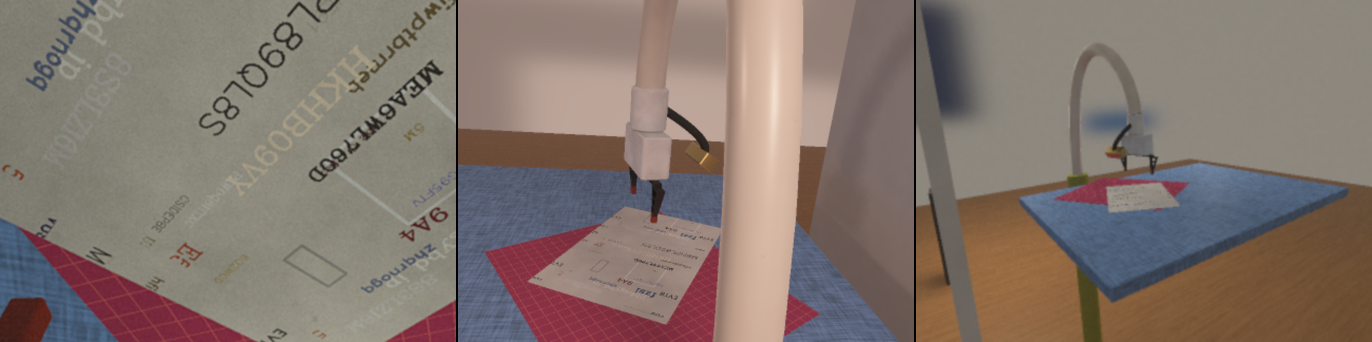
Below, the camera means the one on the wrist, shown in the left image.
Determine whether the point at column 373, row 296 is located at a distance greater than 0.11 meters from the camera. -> yes
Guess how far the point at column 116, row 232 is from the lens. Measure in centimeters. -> The camera is 20.0 centimeters from the point at column 116, row 232.
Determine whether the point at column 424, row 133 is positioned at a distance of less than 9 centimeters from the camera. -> no
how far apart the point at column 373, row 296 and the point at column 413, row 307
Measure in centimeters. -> ~2.6 centimeters
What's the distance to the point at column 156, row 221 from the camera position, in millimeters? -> Roughly 195 millimeters from the viewpoint.
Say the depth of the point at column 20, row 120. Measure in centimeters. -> 16.7 centimeters or so.
